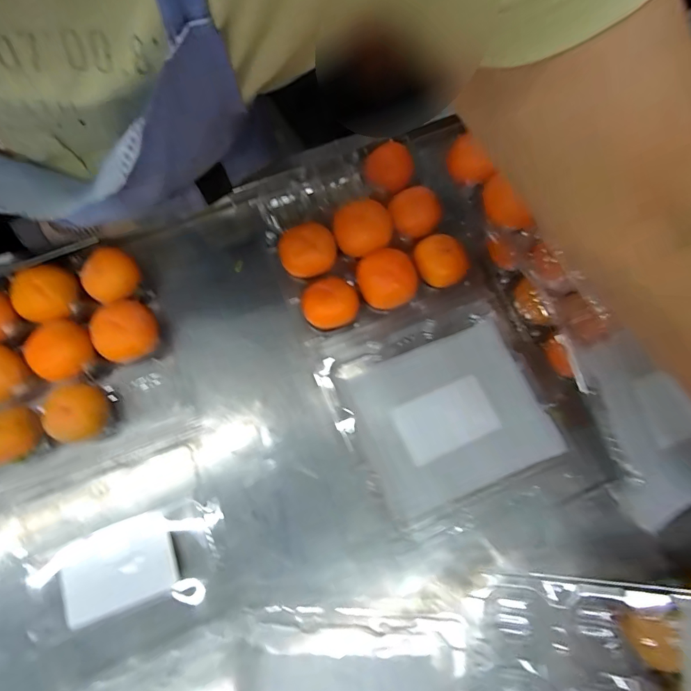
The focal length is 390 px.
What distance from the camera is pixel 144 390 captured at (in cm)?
39.6

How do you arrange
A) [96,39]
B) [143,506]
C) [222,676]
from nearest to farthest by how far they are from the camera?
1. [96,39]
2. [222,676]
3. [143,506]

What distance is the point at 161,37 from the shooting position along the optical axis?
17.3 centimetres

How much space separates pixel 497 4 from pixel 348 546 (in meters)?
0.389

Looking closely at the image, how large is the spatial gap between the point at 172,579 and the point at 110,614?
0.060 meters

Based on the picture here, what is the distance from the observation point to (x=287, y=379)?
16.30 inches

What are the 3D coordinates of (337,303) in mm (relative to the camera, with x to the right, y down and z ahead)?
(-9, -40, 387)

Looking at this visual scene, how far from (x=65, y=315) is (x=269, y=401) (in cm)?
21.8

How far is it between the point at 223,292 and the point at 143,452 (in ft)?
0.608

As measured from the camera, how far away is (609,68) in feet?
0.544

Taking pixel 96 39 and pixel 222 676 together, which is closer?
pixel 96 39

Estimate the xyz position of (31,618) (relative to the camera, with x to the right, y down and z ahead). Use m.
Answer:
(-0.276, 0.241, 0.326)

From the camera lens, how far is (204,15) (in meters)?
0.170

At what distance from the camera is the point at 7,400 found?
34.8 cm

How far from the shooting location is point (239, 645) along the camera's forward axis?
0.331 meters

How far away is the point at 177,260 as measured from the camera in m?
0.433

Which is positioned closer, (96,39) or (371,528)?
(96,39)

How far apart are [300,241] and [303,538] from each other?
29.1cm

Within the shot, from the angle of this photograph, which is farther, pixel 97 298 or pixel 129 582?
pixel 97 298

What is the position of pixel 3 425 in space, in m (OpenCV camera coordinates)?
(-0.311, 0.074, 0.341)

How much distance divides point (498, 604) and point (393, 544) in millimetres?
110

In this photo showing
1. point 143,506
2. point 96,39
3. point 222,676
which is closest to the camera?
point 96,39

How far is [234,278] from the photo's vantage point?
438mm
